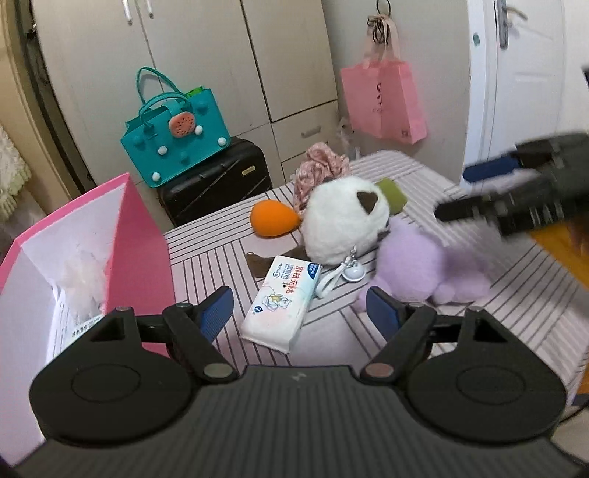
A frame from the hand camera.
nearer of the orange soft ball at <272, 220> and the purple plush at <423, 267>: The purple plush.
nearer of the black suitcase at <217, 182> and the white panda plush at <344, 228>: The white panda plush.
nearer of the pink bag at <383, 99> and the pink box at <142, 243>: The pink box.
